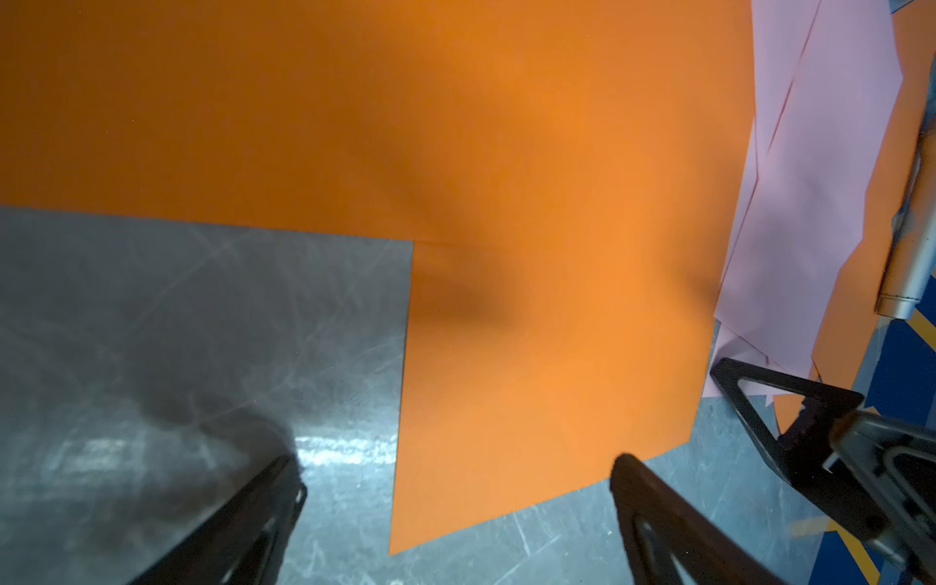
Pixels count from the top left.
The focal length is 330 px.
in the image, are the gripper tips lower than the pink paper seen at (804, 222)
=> yes
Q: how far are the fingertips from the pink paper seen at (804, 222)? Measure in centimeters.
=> approx. 33.4 centimeters
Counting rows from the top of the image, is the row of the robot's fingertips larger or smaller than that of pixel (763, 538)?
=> smaller
